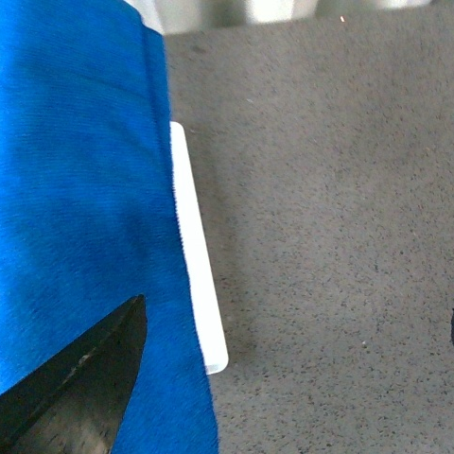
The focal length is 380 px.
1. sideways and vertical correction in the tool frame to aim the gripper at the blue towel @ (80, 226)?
Left by 10.3 cm; down by 2.5 cm
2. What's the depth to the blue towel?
19.5 cm
